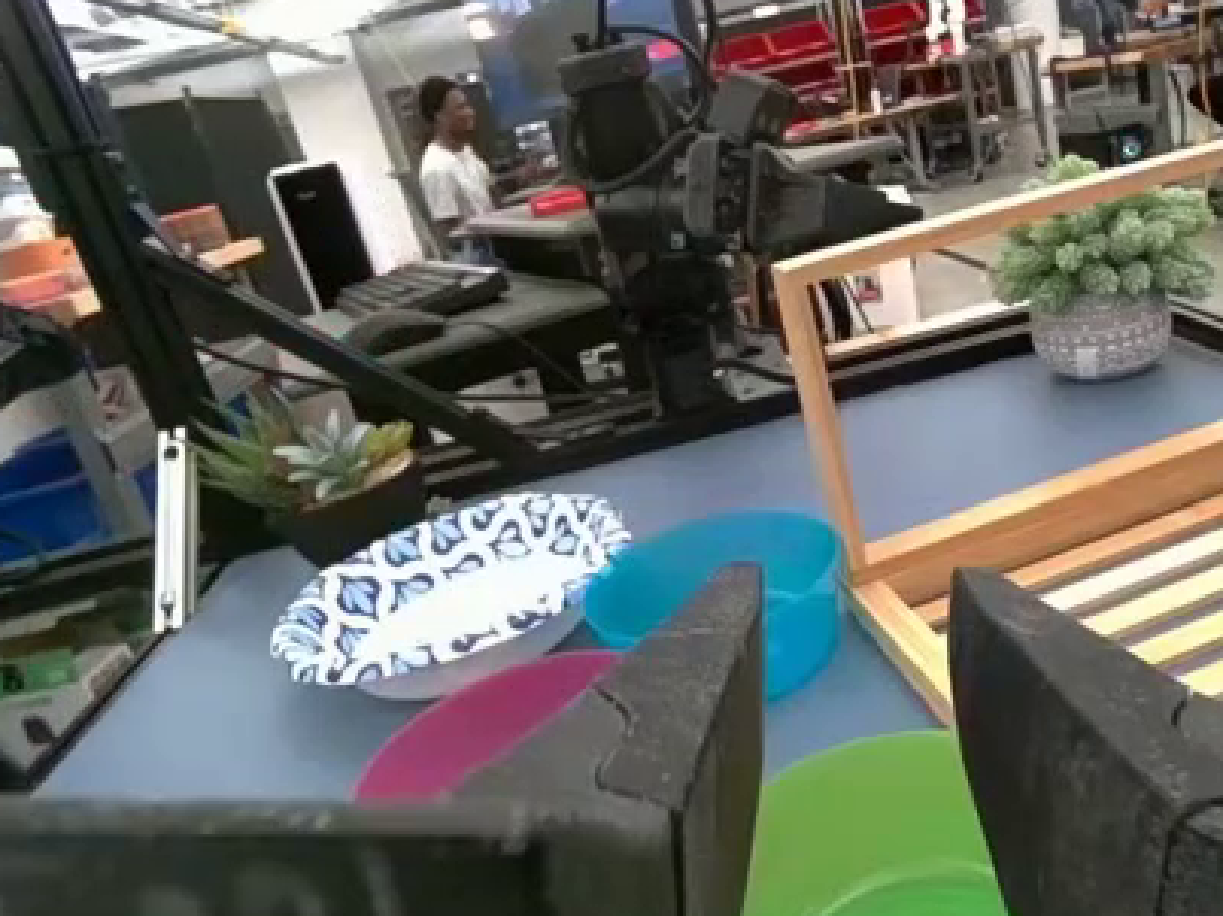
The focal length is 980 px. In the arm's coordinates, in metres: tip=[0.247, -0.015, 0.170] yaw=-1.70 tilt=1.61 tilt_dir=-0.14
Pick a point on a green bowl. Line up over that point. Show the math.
Green bowl: at (872, 905)
Spot straight below the gripper: below the picture
Gap right in the picture: about -0.017 m
Gap up in the picture: about 0.134 m
Picture right, in the arm's axes = (cos(yaw), sin(yaw)) = (cos(-1.70), sin(-1.70)) = (-0.129, -0.992)
Picture up, in the arm's axes = (-sin(yaw), cos(yaw)) = (0.992, -0.129)
Move = gap right * picture right + gap up * picture up = -0.017 * (-0.129, -0.992) + 0.134 * (0.992, -0.129) = (0.135, 0.000) m
Goal = tip + move = (0.247, -0.015) + (0.135, 0.000) = (0.382, -0.015) m
Length of the move = sqrt(0.135^2 + 0.000^2) = 0.135 m
Lined up before the move (within 0.02 m)? 0.135 >= 0.02, so no
